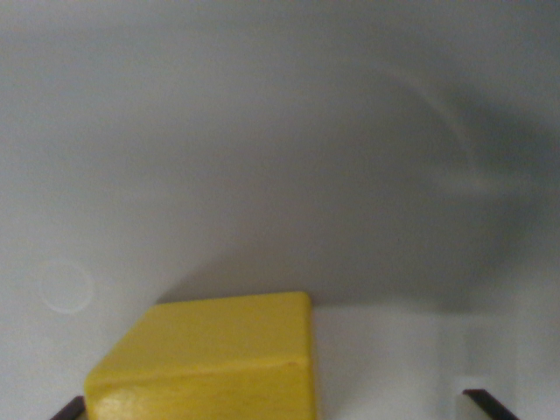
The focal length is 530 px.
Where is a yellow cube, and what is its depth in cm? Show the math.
Pixel: (224, 359)
Edges: (107, 356), (311, 356)
Size in pixels = 311 − 107 = 204 px
Actual size ≈ 4.3 cm
Depth = focal length × actual size ÷ size in pixels = 530 × 4.3 ÷ 204 = 11.2 cm
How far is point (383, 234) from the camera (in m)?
0.138
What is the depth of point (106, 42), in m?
0.133
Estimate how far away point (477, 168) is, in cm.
13.5
